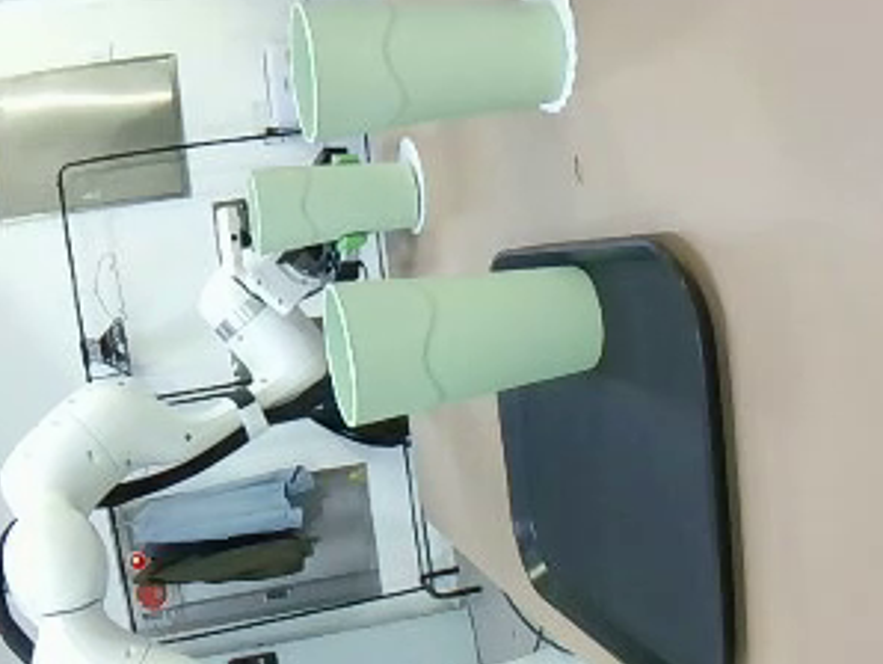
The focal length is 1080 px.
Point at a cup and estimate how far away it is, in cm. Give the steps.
Location: (413, 345)
Edges: (451, 278), (477, 394)
Apparent span = sqrt((477 - 451)**2 + (394 - 278)**2) = 119 px
True span ~ 7.0 cm
Depth = focal length * true span / apparent span = 1080 * 7.0 / 119 = 63.5 cm
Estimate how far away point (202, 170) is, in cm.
417.9
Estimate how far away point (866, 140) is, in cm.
37.0
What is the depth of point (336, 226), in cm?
100.0
